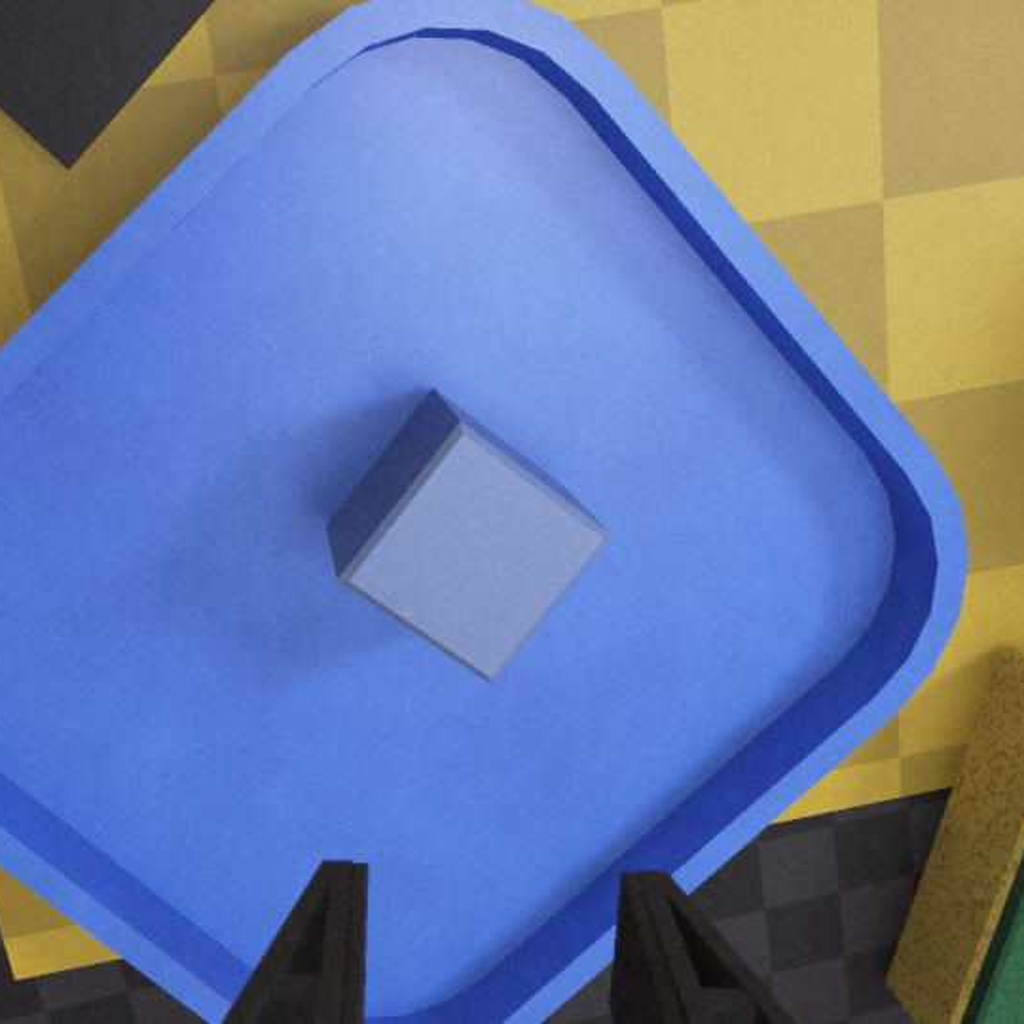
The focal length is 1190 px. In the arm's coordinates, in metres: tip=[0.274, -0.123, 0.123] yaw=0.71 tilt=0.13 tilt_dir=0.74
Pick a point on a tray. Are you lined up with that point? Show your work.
Tray: at (209, 452)
Going straight down, the gripper lands at: (378, 573)
Offset right in the image ≈ -0.031 m
Offset up in the image ≈ 0.013 m
Image right, in the arm's axes = (cos(yaw), sin(yaw)) = (cos(0.71), sin(0.71)) = (0.758, 0.652)
Image up, in the arm's axes = (-sin(yaw), cos(yaw)) = (-0.652, 0.758)
Move = offset right × image right + offset up × image up = -0.031 × (0.758, 0.652) + 0.013 × (-0.652, 0.758) = (-0.032, -0.010) m
Target = tip + move = (0.274, -0.123) + (-0.032, -0.010) = (0.242, -0.133) m
Length of the move = √((-0.032)² + (-0.010)²) = 0.034 m
Lined up (within 0.02 m)? 0.034 ≥ 0.02, so no
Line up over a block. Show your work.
Block: at (461, 537)
Going straight down, the gripper lands at: (378, 573)
Offset right in the image ≈ 0.014 m
Offset up in the image ≈ 0.007 m
Image right, in the arm's axes = (cos(yaw), sin(yaw)) = (cos(0.71), sin(0.71)) = (0.758, 0.652)
Image up, in the arm's axes = (-sin(yaw), cos(yaw)) = (-0.652, 0.758)
Move = offset right × image right + offset up × image up = 0.014 × (0.758, 0.652) + 0.007 × (-0.652, 0.758) = (0.006, 0.014) m
Target = tip + move = (0.274, -0.123) + (0.006, 0.014) = (0.280, -0.109) m
Length of the move = √(0.006² + 0.014²) = 0.015 m
Lined up before moving (within 0.02 m)? 0.015 < 0.02, so yes
